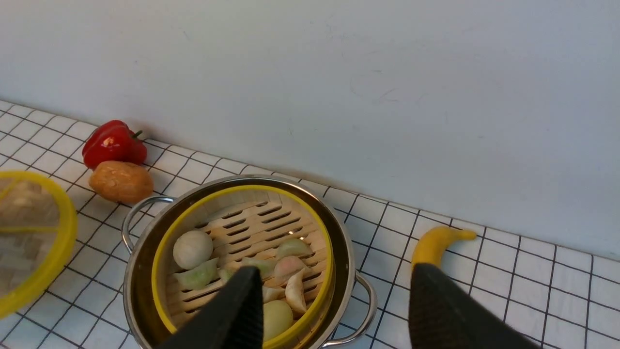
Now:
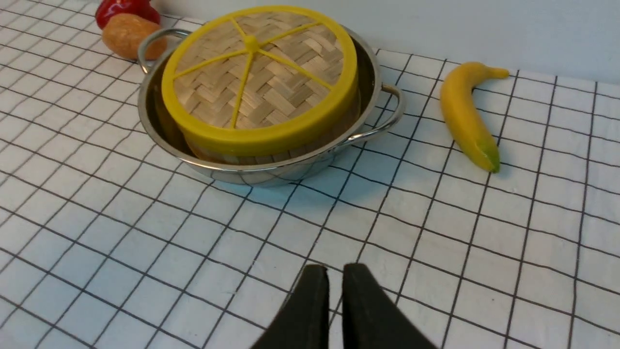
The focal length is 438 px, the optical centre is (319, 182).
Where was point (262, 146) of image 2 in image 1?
out of view
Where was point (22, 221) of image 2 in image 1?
out of view
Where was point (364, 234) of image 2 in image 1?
out of view
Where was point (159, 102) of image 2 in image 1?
[145, 288]
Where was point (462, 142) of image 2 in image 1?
hidden
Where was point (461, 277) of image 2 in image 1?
out of view
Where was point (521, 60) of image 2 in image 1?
[487, 220]
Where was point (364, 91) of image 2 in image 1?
[340, 277]
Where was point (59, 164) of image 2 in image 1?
[49, 331]
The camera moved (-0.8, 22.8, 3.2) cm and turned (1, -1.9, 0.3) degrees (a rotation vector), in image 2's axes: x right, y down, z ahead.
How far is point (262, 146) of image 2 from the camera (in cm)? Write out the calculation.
In image 1: out of view, so can't triangulate
Depth ≈ 44.0 cm
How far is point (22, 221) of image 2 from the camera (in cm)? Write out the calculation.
In image 1: out of view, so can't triangulate
Depth ≈ 49.9 cm
